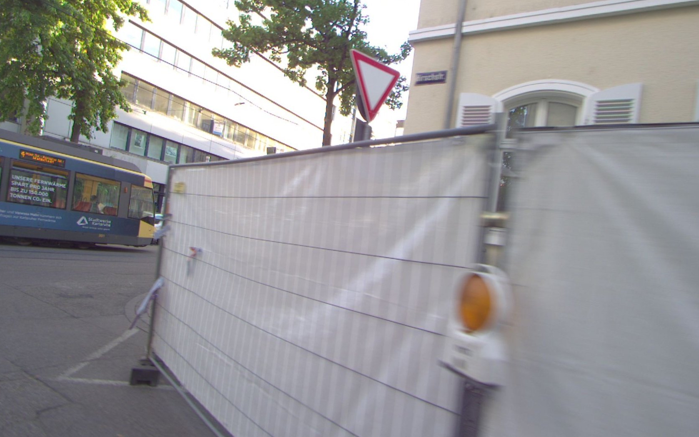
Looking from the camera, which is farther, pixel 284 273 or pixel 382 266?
pixel 284 273

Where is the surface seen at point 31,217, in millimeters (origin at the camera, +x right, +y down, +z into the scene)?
(-9848, -31, 12607)

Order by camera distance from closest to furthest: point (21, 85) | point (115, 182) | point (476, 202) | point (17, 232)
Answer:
point (476, 202) < point (17, 232) < point (115, 182) < point (21, 85)

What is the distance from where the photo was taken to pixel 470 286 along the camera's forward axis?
4.95 feet

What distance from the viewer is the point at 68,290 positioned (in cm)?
750

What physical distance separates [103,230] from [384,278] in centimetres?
1550

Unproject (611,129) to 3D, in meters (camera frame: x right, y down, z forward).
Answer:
(0.76, -0.25, 1.22)

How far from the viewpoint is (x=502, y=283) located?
4.58 feet

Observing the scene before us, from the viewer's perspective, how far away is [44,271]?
29.9ft

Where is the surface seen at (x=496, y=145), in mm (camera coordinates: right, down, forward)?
(485, -229, 1379)

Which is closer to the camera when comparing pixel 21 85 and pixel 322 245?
pixel 322 245

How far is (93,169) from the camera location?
14.2 m

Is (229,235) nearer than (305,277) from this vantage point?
No

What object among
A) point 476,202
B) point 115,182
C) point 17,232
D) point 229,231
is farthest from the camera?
point 115,182

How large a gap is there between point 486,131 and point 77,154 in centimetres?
1591

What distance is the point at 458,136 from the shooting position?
1.52 m

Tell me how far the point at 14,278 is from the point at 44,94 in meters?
13.0

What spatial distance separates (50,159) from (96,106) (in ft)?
26.4

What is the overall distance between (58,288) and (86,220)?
755cm

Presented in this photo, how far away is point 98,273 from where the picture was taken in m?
10.1

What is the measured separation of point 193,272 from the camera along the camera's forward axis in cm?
347

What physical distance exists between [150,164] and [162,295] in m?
22.0

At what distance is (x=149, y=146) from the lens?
28.2 metres
